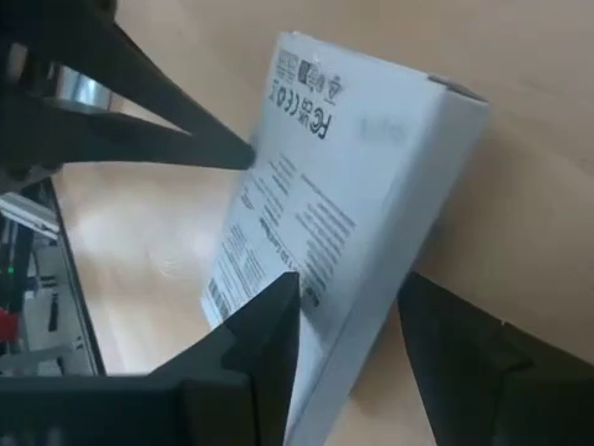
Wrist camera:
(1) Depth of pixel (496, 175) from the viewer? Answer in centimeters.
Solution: About 9.5 centimeters.
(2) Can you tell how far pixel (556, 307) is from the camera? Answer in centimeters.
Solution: I'd estimate 8.5 centimeters.
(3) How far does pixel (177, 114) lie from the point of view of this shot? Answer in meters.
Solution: Estimated at 0.135 meters.
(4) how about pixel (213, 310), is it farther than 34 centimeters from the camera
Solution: Nope
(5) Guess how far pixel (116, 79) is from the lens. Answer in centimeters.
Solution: That's 12.4 centimeters.
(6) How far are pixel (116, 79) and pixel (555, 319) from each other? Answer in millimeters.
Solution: Approximately 134 millimeters.
